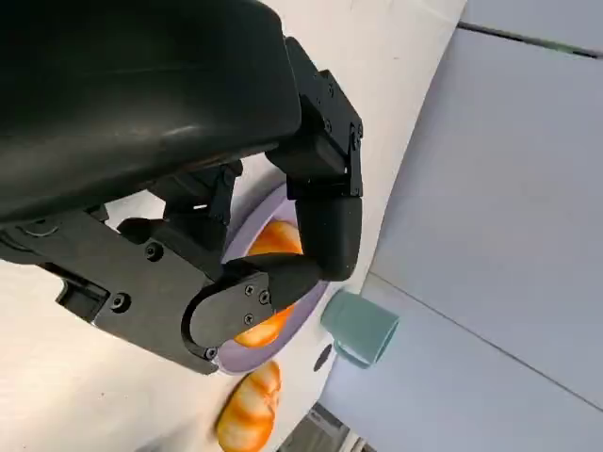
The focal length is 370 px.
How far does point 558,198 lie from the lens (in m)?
0.433

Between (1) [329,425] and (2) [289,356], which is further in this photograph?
(1) [329,425]

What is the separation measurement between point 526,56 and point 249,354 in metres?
0.445

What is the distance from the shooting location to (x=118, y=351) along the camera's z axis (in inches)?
9.02

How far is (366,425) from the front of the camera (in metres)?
0.725

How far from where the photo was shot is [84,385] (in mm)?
217

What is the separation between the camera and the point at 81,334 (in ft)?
0.652

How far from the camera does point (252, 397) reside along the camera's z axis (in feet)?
1.275

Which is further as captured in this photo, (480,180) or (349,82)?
(480,180)

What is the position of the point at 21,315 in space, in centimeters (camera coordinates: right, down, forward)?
(-12.8, 4.0, 16.4)

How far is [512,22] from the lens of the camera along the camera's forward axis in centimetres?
42.4

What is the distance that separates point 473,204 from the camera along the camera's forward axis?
1.627 ft

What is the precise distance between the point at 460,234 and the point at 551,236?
109 mm

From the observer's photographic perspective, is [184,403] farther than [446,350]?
No

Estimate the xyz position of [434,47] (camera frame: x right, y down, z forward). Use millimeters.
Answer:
(153, -216, 440)

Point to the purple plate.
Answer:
(274, 212)

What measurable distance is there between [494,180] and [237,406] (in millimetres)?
408

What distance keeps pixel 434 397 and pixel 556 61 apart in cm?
51.3
